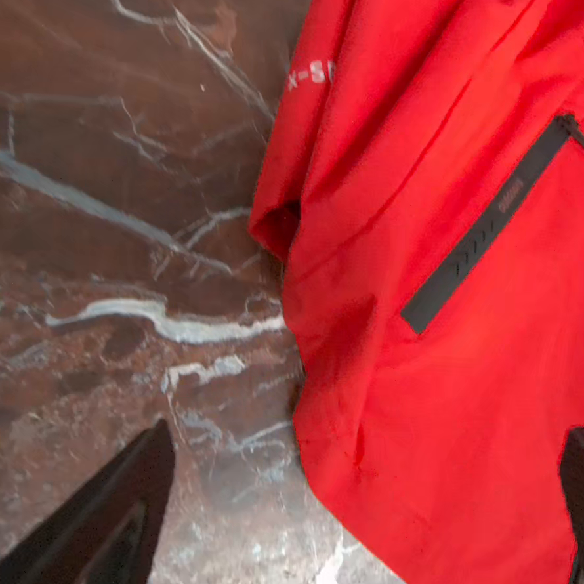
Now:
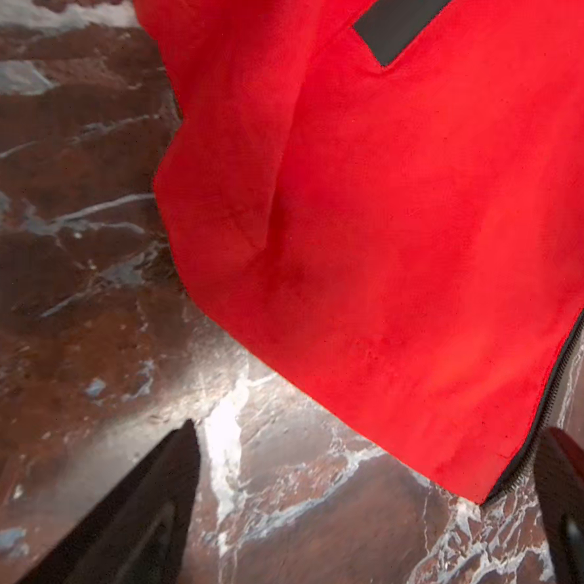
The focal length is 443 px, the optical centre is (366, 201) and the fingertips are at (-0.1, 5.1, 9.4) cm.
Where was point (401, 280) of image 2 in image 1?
[440, 472]
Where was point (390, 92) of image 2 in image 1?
[424, 349]
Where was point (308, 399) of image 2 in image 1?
[381, 564]
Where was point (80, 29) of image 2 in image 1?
[258, 334]
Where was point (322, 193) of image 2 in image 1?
[386, 418]
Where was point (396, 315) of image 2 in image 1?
[440, 501]
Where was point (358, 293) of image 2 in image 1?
[413, 485]
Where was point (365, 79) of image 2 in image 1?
[408, 344]
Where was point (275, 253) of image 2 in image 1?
[359, 459]
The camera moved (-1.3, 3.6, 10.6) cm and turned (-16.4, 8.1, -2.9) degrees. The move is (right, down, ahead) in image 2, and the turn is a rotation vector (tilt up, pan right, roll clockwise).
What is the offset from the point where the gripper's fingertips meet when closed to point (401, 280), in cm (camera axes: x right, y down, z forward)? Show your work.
Same point in image 1: (440, 472)
Lens distortion: small, but non-square pixels can throw off triangulation
Depth ≈ 15.4 cm
Right of the camera = (x − centre x) × depth ÷ focal length = (401 − 366) × 15.4 ÷ 443 = 1.2 cm
Down from the camera = (y − centre y) × depth ÷ focal length = (280 − 201) × 15.4 ÷ 443 = 2.7 cm
From the fingertips = (right, down, depth) − fingertips = (1.2, 2.7, 15.4) − (-0.1, 5.1, 9.4) = (1.3, -2.4, 6.0) cm
Would the fingertips close on that exact spot? no
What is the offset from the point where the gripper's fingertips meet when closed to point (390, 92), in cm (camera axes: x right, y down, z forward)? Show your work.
Same point in image 1: (424, 349)
Lens distortion: small, but non-square pixels can throw off triangulation
Depth ≈ 14.2 cm
Right of the camera ≈ 0.8 cm
Down from the camera ≈ -3.3 cm
From the fingertips = (right, down, depth) − fingertips = (0.8, -3.3, 14.2) − (-0.1, 5.1, 9.4) = (0.9, -8.4, 4.8) cm
Would the fingertips close on that exact spot? no
